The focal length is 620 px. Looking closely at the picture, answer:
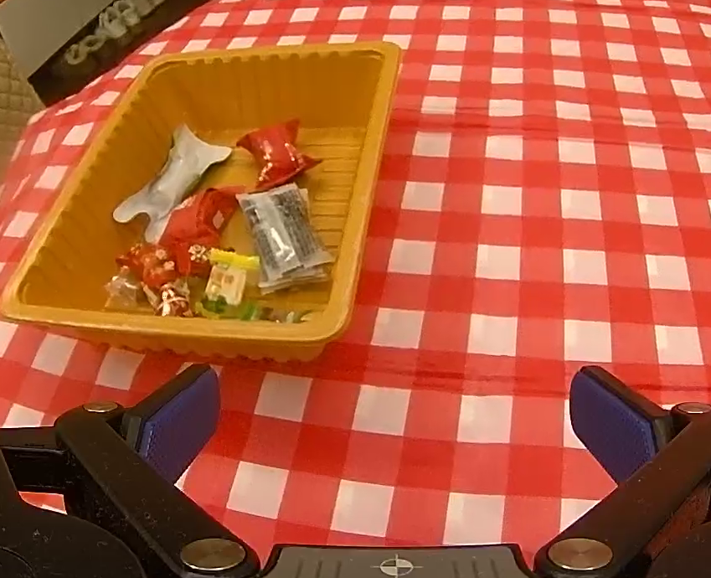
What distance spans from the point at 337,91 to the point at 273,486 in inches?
11.86

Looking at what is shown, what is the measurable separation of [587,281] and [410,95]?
0.774 ft

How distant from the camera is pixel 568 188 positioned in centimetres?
41.8

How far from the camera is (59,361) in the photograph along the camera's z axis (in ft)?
1.243

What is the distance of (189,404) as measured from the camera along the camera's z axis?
4.61 inches

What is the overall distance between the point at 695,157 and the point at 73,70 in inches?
91.32

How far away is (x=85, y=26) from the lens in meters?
2.232

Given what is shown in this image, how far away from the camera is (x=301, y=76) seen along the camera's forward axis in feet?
1.537

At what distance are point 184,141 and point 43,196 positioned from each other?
0.150 metres

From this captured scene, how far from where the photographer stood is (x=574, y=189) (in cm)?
41.6

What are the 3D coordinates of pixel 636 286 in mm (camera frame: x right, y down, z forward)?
(173, 1, 360)

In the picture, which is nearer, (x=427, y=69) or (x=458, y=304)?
(x=458, y=304)

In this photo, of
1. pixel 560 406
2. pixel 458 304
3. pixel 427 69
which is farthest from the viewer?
pixel 427 69

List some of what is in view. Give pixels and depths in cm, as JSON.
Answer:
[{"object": "grey-black pack", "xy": [283, 234], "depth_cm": 39.3}, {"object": "white bone-shaped pack", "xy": [170, 176], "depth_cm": 44.5}, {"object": "orange plastic basket", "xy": [372, 155], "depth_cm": 36.6}]

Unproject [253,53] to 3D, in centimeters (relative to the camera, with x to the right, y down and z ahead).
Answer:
(-8.3, -18.5, 46.7)

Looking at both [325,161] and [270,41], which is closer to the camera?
[325,161]

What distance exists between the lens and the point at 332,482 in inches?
12.21

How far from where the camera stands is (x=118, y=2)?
2.312 m
